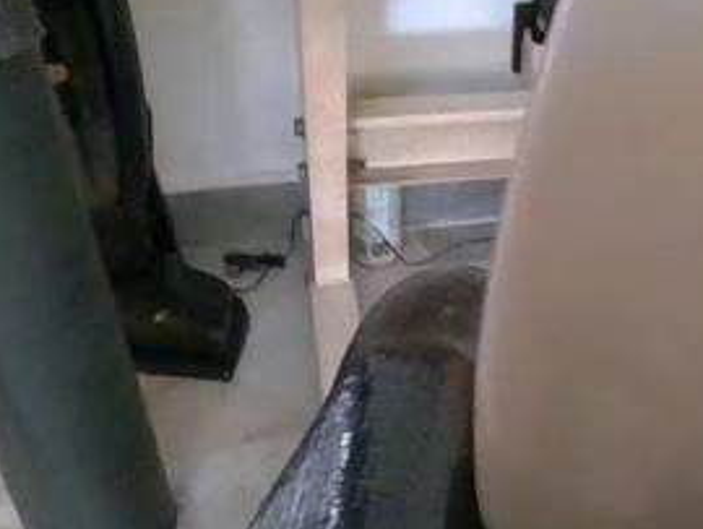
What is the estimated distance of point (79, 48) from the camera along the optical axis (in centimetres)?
93.6

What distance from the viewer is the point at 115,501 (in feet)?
2.979

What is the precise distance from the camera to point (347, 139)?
1.042 meters

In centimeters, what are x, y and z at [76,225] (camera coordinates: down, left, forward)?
(-2.6, 19.3, 79.1)

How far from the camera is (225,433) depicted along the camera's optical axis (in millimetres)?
1069

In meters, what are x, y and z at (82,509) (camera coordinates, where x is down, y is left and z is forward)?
(0.204, 0.220, 0.902)

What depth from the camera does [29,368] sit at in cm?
80.9

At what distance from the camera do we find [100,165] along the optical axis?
101.4 cm

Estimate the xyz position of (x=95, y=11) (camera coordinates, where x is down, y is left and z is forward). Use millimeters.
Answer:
(-208, 208, 927)

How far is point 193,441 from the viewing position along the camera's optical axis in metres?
1.062

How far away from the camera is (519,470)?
0.194 ft

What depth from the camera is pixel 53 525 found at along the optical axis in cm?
92.1
